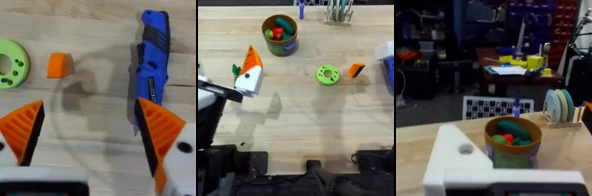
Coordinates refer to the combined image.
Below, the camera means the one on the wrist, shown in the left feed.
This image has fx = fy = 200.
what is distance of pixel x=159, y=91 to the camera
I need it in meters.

0.338 m.

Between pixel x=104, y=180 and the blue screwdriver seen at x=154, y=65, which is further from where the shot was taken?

Pixel x=104, y=180.

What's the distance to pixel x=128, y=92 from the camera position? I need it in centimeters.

37.4 cm.

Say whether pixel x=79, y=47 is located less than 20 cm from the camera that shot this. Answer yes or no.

No.

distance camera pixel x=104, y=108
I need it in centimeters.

37.7 cm.

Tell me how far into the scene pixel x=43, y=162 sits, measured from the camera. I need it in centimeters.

38.8 cm.

